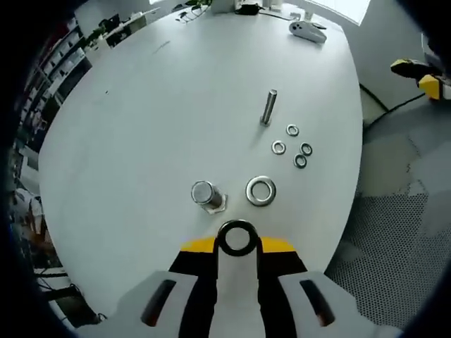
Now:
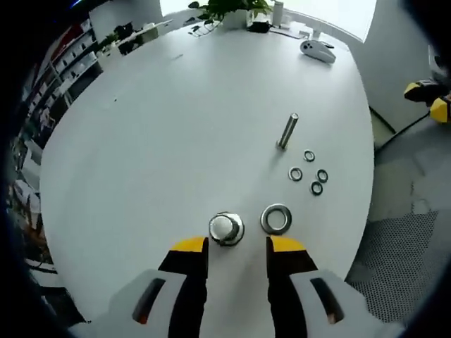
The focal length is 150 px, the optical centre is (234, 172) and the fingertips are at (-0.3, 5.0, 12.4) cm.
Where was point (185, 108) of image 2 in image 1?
[174, 92]
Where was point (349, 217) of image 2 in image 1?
[335, 191]
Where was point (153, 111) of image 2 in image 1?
[144, 99]
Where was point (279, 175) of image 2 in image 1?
[262, 150]
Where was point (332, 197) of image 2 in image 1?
[317, 170]
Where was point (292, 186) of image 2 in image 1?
[275, 159]
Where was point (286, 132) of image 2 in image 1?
[267, 108]
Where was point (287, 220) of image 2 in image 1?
[272, 192]
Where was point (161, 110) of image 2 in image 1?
[151, 97]
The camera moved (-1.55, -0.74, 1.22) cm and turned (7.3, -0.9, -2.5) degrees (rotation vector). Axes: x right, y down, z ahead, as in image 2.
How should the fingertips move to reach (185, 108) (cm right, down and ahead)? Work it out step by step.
In image 1: (174, 92)
Lens distortion: too large to triangulate
Depth by eye ≈ 23.3 cm
Right of the camera ≈ -8.6 cm
Down from the camera ≈ -11.2 cm
From the fingertips = (right, down, depth) - fingertips = (-8.6, -11.2, 23.3) - (-0.3, 5.0, 12.4) = (-8.3, -16.2, 10.9) cm
Between the fingers? no
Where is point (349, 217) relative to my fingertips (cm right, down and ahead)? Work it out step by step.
In image 1: (335, 191)
Lens distortion: too large to triangulate
Depth by eye ≈ 15.5 cm
Right of the camera ≈ 15.8 cm
Down from the camera ≈ 6.3 cm
From the fingertips = (right, down, depth) - fingertips = (15.8, 6.3, 15.5) - (-0.3, 5.0, 12.4) = (16.1, 1.3, 3.1) cm
Between the fingers? no
